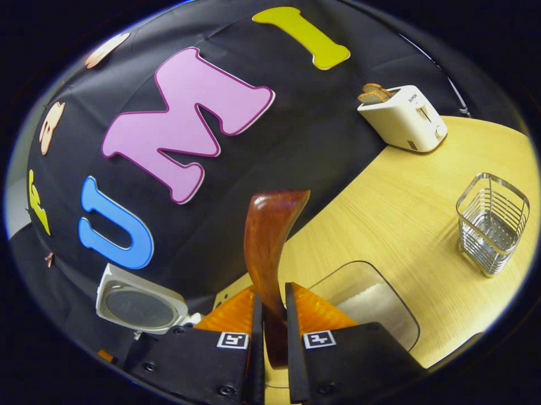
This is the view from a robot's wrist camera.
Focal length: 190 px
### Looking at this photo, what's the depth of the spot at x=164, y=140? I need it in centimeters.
32.3 centimetres

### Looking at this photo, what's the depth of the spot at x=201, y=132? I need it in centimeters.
33.6 centimetres

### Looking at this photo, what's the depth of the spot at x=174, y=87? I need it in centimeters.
27.0 centimetres

